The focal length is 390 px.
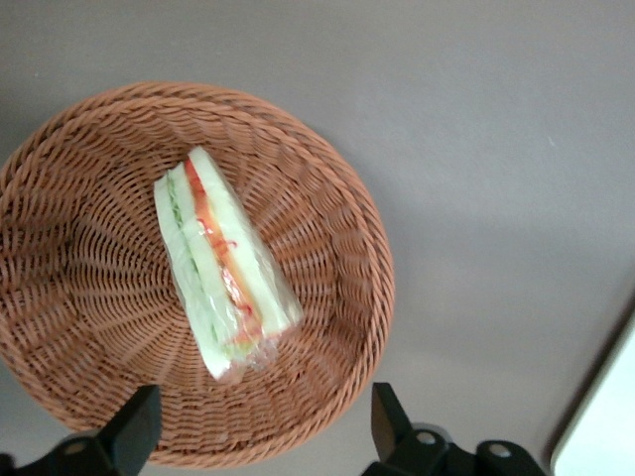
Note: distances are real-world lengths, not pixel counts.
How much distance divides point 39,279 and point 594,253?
0.460 meters

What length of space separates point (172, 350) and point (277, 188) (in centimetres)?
16.6

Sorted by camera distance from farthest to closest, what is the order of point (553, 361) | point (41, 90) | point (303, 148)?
point (553, 361), point (41, 90), point (303, 148)

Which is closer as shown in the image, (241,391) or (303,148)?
(303,148)

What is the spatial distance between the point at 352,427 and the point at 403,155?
0.261m

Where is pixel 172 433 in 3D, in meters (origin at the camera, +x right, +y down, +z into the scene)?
(-0.122, 0.158, 0.316)

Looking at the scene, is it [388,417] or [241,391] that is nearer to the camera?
[388,417]

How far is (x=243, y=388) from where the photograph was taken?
339 millimetres

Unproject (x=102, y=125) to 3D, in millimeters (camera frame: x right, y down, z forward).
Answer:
(-141, -76, 247)

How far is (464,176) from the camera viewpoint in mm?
315

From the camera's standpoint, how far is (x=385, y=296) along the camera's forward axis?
278 mm

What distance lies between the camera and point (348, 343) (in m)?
0.304

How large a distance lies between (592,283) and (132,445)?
1.252 feet

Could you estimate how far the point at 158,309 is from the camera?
315 millimetres

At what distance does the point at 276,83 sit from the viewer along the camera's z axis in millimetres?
290

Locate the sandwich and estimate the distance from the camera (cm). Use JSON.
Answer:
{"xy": [224, 264], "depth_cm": 22.1}

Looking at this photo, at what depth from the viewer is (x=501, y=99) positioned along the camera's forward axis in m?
0.301

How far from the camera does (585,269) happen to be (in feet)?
1.123
